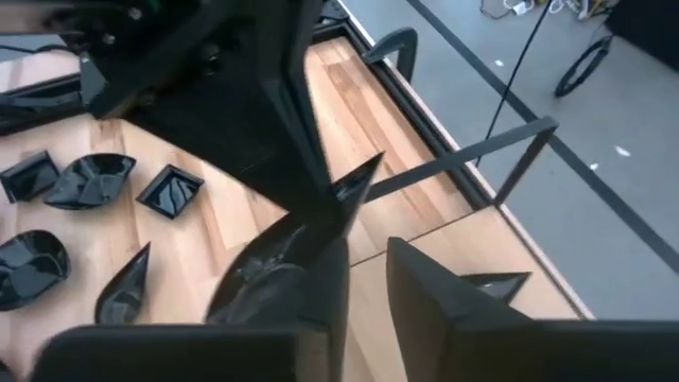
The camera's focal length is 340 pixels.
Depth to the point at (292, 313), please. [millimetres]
It's 60 millimetres away.
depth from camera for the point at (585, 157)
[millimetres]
Maybe 1477 millimetres.
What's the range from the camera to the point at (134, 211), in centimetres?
Its depth is about 43.2 centimetres.
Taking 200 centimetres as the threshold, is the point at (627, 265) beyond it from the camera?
no
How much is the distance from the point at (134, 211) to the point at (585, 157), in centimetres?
169.6 centimetres
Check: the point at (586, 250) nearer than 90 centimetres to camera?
no
